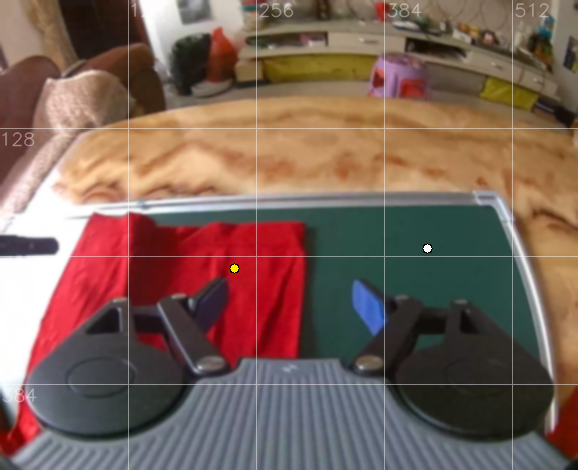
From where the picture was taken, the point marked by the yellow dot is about two hundred thirty-seven millimetres away.
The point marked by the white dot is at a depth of two hundred thirty-five millimetres.
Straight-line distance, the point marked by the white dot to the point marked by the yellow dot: one hundred eighty-four millimetres.
